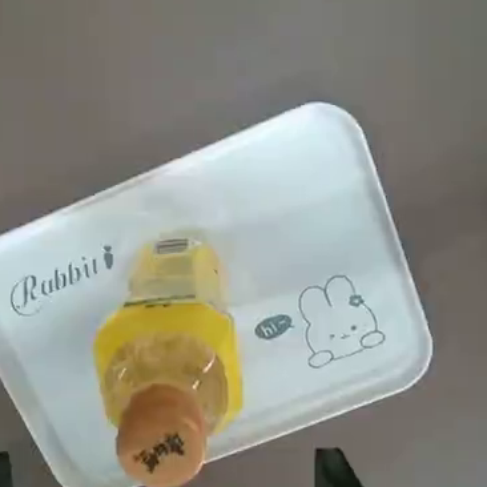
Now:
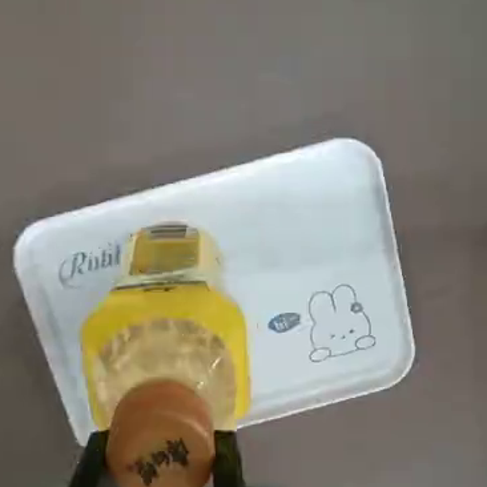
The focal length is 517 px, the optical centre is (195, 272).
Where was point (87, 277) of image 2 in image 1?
[42, 302]
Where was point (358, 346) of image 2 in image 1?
[364, 345]
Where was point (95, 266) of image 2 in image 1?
[49, 289]
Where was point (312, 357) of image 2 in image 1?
[311, 362]
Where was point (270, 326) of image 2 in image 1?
[258, 333]
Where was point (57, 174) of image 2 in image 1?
out of view
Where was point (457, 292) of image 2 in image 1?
[476, 268]
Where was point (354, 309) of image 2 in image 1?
[354, 302]
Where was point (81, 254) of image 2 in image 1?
[31, 278]
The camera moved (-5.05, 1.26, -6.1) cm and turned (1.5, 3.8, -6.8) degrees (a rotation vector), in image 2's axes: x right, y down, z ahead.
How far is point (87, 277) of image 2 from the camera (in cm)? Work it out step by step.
Same point in image 1: (42, 302)
Lens distortion: small
With the camera's turn undone = (42, 302) rotated by (-1.5, -3.8, 6.8) degrees = (0, 296)
Parallax in x = 0 − 87 = -87 px
Pixels from centre = 0 − 195 = -195 px
Depth = (focal length × move right − pixels from centre × move ahead) ÷ parallax = (517 × (-5.05) − (-195) × (-6.1)) ÷ (-87) = (-2610.85 − 1189.5) ÷ (-87) = -3800.35 ÷ (-87) = 43.7 cm
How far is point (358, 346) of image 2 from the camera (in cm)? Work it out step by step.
Same point in image 1: (364, 345)
Lens distortion: small
With the camera's turn undone = (364, 345) rotated by (-1.5, -3.8, 6.8) degrees = (317, 375)
Parallax in x = 317 − 358 = -41 px
Pixels from centre = 317 − 195 = 122 px
Depth = (focal length × move right − pixels from centre × move ahead) ÷ parallax = (517 × (-5.05) − 122 × (-6.1)) ÷ (-41) = (-2610.85 − (-744.2)) ÷ (-41) = -1866.65 ÷ (-41) = 45.5 cm
